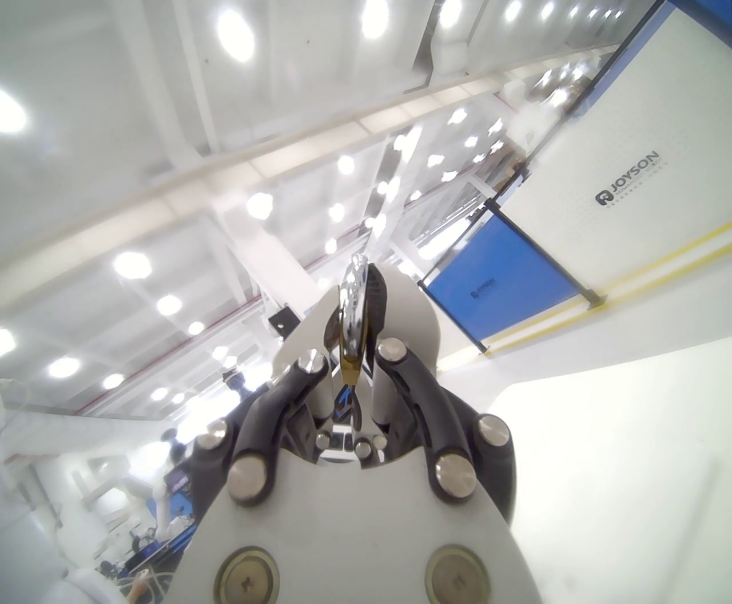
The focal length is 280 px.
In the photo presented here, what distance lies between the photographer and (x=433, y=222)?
22.994 feet

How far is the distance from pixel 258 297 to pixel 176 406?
3.462 m

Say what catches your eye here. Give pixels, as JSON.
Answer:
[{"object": "lock", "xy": [354, 326]}]

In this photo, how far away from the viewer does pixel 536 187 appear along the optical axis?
6.191 feet

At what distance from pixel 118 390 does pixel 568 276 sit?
6.926m

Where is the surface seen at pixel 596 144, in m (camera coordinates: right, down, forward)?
(1.369, -0.860, 1.506)

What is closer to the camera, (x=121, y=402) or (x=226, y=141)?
(x=226, y=141)

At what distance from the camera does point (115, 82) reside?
2.263m

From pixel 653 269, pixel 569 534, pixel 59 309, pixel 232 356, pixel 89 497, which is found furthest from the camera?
pixel 232 356

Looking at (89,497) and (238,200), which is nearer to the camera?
(238,200)

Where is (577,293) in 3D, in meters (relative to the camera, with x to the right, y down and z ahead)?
(1.677, 0.006, 2.074)

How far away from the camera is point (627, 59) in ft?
3.960

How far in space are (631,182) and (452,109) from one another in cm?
378.7

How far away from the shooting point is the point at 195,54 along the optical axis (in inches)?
97.94

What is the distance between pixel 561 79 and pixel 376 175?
4.509 metres

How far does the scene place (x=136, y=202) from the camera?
2841 millimetres

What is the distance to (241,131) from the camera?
3325 mm

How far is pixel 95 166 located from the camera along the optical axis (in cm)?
264.1
